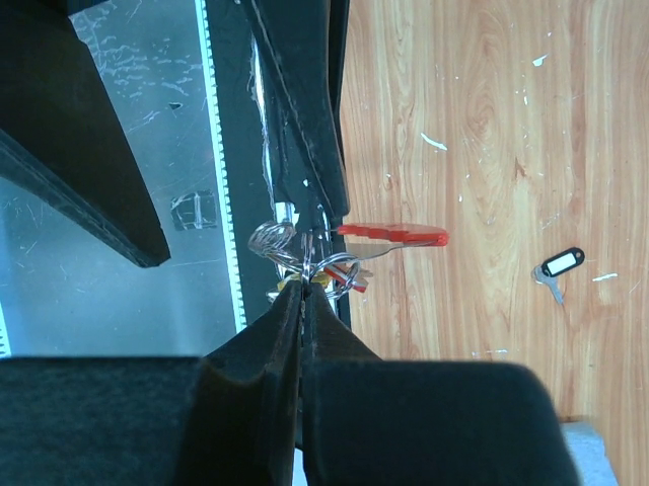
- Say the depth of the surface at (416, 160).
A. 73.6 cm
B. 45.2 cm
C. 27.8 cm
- B
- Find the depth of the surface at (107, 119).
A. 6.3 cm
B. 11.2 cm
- B
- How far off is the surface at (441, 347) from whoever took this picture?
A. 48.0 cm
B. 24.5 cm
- A
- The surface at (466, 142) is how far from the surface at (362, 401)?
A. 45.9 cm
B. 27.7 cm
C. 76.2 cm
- A
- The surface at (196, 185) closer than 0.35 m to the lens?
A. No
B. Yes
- A
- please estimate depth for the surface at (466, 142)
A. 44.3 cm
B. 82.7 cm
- A
